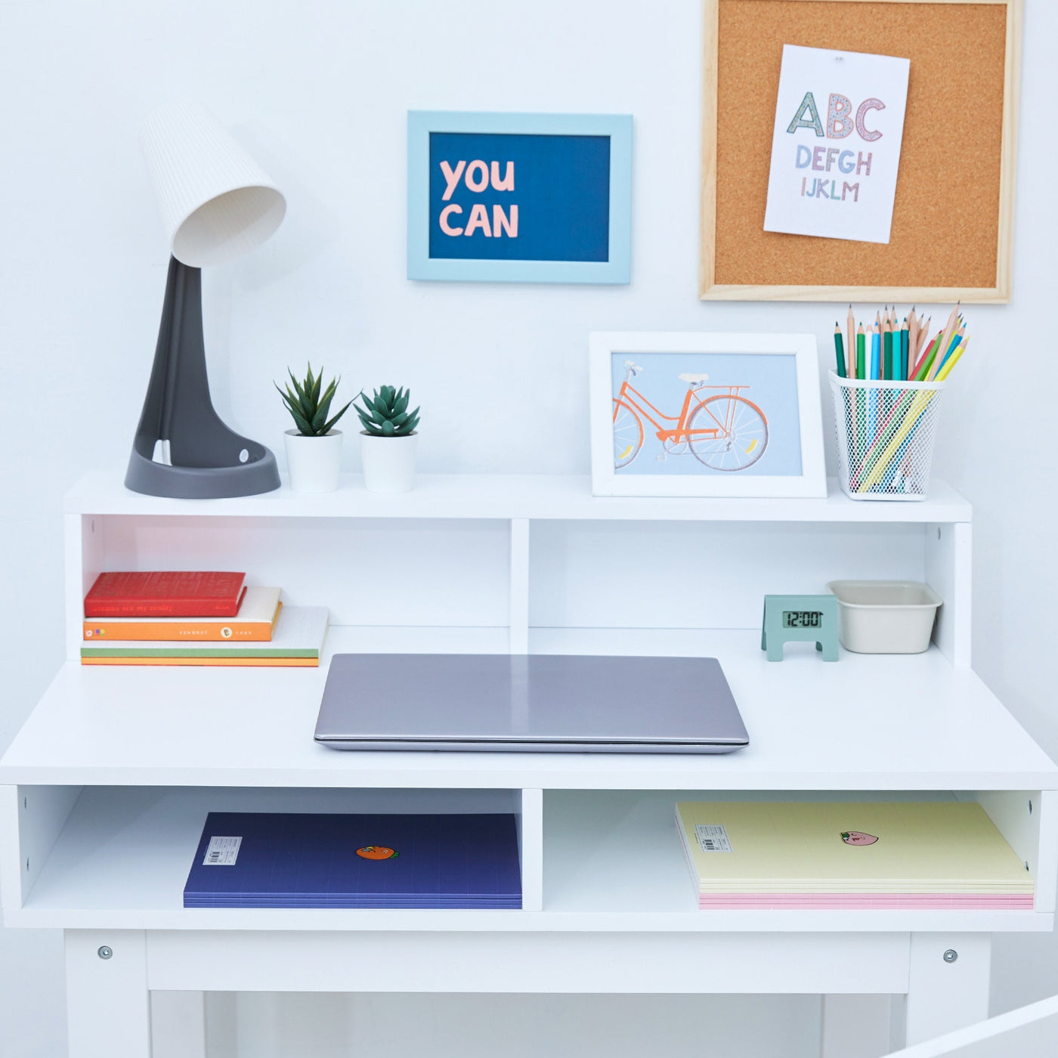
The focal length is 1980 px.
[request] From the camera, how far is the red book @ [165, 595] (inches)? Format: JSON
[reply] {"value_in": 69.8}
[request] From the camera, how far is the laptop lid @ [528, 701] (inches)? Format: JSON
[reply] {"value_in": 65.1}
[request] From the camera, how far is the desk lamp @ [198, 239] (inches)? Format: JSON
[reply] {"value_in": 68.1}
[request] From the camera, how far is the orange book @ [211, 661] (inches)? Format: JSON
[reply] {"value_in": 69.0}
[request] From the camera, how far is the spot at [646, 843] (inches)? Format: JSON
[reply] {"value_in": 66.7}
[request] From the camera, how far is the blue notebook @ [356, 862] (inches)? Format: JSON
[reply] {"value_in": 64.7}
